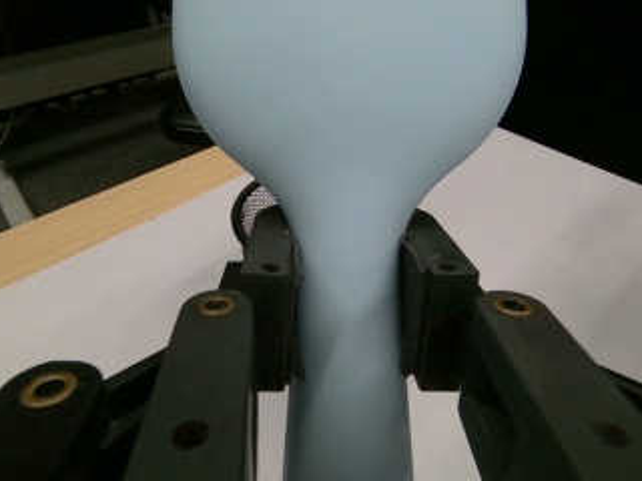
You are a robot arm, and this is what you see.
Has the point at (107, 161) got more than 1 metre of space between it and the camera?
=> Yes
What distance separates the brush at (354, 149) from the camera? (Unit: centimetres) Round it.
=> 9
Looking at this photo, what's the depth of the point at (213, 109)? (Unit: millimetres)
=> 89
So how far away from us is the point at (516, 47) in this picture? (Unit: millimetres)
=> 80
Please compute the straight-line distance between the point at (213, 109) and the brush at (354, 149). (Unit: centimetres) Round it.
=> 3
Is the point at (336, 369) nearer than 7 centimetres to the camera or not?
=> No
